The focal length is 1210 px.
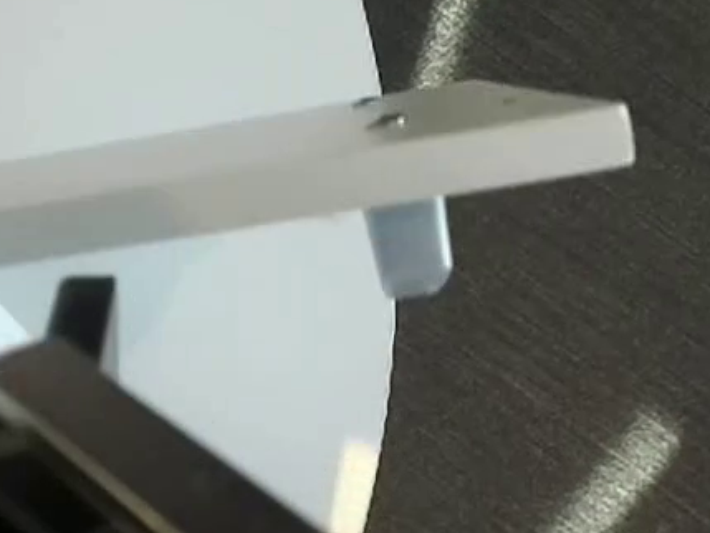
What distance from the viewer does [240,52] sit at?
53.1 centimetres

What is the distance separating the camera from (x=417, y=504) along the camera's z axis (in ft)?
4.582

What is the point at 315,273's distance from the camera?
0.548 m

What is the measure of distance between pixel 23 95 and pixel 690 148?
0.926m

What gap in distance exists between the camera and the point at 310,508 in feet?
1.860

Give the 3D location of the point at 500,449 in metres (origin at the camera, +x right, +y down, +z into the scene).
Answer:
(0.155, 0.198, 1.383)

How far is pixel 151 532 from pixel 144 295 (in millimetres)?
461

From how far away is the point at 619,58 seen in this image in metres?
1.293

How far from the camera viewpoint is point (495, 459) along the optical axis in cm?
138.6

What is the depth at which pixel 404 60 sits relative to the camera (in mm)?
1291

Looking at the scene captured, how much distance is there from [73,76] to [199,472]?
458 millimetres

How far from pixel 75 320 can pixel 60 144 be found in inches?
16.40

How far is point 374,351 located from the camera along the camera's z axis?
55.7cm

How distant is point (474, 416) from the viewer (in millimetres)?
1375

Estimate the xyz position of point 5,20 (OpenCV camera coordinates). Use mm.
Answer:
(-158, -111, 528)

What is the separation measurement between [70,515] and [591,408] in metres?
1.309

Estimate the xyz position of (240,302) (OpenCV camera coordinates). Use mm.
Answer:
(-52, 16, 549)
